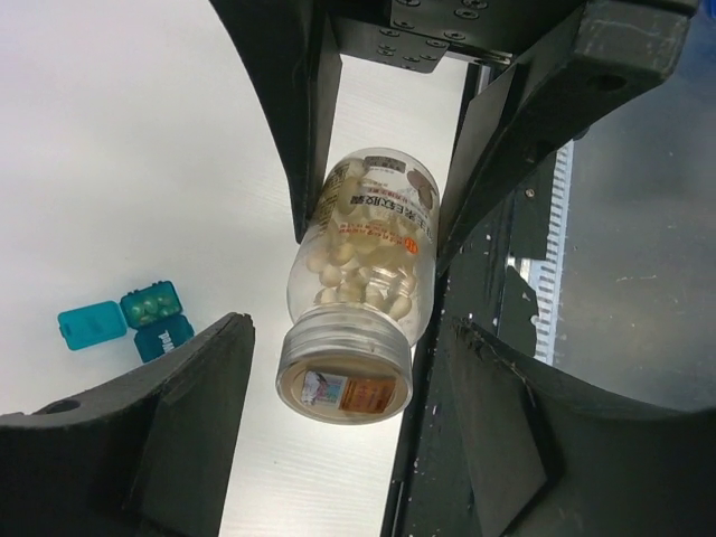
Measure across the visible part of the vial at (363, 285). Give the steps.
True span ≈ 4.8 cm
Edges: (288, 277), (432, 294)
Span in pixels = √((432 - 288)² + (294 - 277)²) = 145 px
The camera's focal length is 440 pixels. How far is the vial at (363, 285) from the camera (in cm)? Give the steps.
Depth = focal length × true span / span in pixels = 440 × 4.8 / 145 = 14.6 cm
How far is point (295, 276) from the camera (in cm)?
14.5
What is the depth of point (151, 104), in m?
0.38
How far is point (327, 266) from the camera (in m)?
0.14
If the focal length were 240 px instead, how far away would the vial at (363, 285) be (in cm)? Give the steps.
Depth = focal length × true span / span in pixels = 240 × 4.8 / 145 = 7.9 cm
